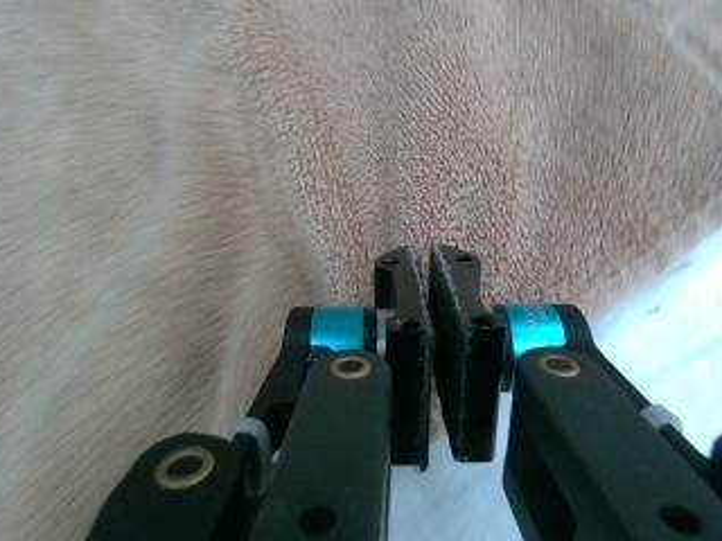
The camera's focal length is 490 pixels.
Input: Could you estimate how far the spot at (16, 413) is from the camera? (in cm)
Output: Looks like 13.1 cm.
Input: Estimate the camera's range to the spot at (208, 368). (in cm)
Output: 13.0 cm, roughly.
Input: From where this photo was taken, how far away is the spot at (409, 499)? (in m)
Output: I'd estimate 0.093 m.
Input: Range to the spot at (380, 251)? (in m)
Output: It's 0.129 m away.
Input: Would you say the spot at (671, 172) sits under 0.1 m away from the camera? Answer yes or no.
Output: No
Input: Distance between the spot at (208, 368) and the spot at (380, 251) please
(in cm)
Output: approx 5.5 cm
